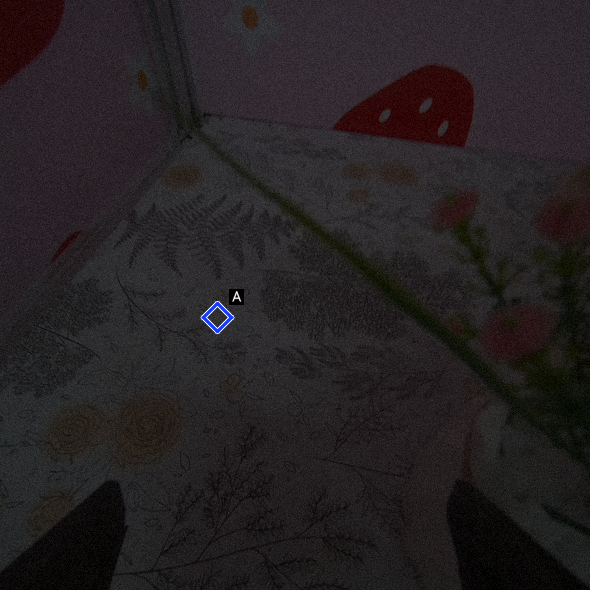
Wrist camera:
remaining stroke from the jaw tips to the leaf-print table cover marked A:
13.6 centimetres.
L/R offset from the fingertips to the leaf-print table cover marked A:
Left 5.1 centimetres.
